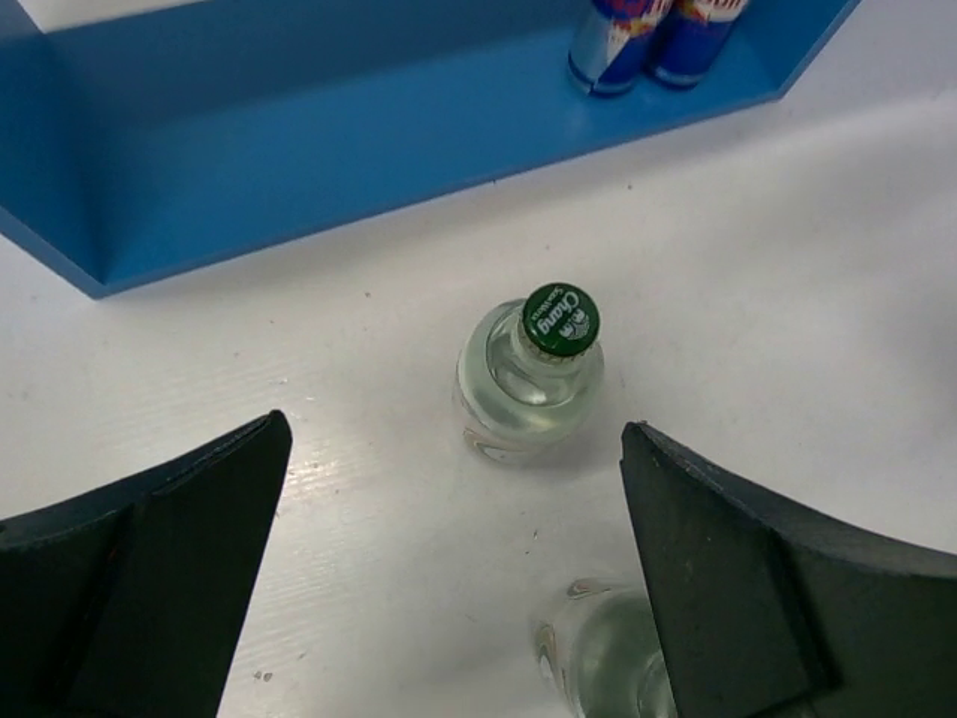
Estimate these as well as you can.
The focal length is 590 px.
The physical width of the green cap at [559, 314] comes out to 0.026 metres.
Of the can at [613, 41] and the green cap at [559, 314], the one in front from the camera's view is the green cap.
